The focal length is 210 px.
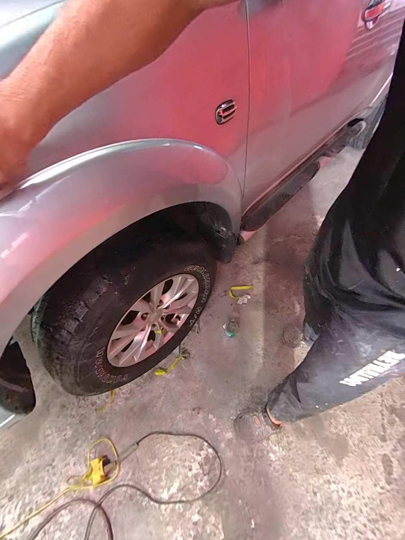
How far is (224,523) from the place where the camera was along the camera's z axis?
0.791 metres

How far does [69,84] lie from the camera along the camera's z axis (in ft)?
0.778

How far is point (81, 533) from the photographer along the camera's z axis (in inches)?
31.27

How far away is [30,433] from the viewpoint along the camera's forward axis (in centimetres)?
101.2

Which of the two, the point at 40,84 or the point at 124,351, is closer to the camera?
the point at 40,84

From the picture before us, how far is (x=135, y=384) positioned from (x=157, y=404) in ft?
0.513

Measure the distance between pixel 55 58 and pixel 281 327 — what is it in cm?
129.8

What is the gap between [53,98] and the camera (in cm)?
23.9

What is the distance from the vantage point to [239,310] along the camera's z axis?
1.305 metres

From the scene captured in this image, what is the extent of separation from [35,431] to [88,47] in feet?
4.756

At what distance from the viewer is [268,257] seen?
1573mm

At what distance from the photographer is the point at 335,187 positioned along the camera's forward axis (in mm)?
1954

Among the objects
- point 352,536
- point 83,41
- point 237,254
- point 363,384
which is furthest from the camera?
point 237,254

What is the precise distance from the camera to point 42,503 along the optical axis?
857mm

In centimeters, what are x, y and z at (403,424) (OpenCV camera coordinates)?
(88.4, 68.2, 93.4)

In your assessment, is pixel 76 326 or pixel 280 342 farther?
pixel 280 342

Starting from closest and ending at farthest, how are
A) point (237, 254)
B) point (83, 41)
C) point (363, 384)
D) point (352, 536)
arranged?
point (83, 41)
point (363, 384)
point (352, 536)
point (237, 254)

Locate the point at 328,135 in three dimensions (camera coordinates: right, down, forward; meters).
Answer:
(0.889, -0.946, 1.496)

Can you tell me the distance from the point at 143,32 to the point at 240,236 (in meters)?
0.954

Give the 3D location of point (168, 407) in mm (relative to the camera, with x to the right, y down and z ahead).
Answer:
(-166, 665, 1023)

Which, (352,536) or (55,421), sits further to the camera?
(55,421)

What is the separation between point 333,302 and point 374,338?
99 mm

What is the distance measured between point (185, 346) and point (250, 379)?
0.382 m
